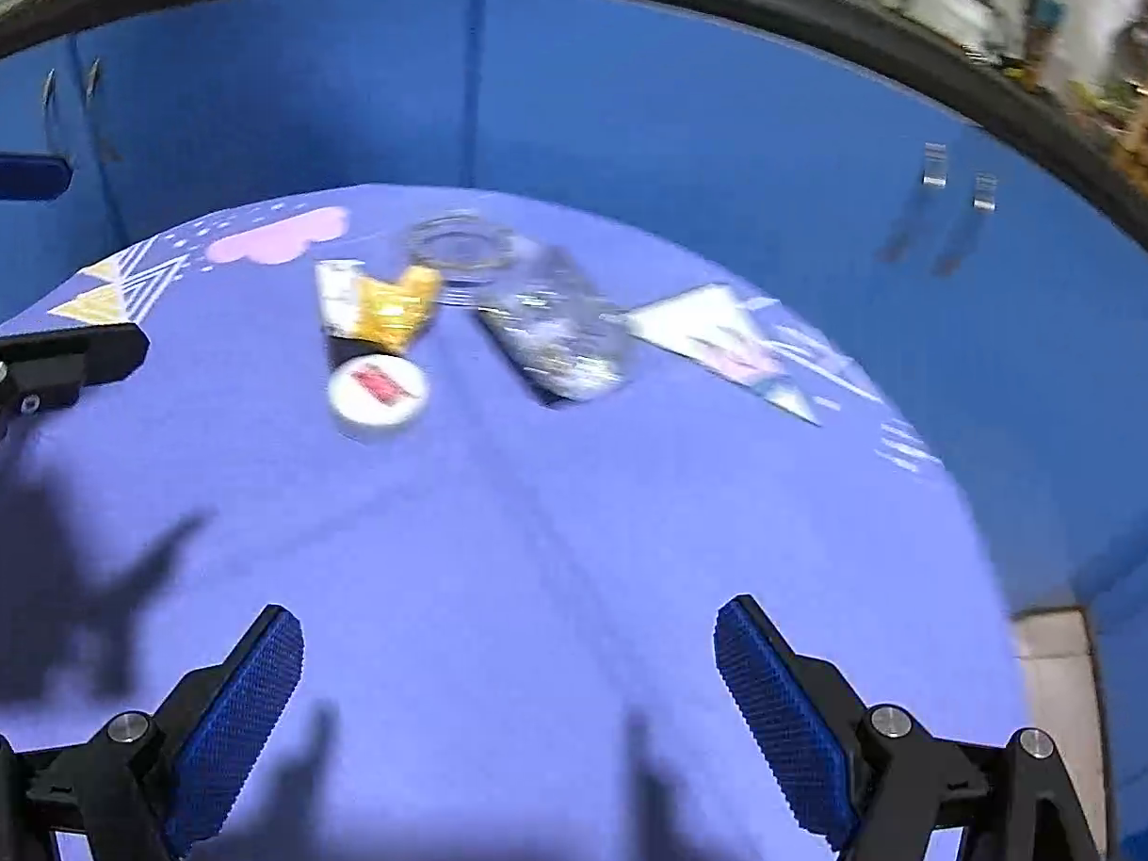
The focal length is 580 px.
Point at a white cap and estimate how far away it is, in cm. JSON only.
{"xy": [375, 397], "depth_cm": 22.2}
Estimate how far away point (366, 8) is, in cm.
30.4
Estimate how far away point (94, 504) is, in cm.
19.0
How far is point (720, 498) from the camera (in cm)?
22.1
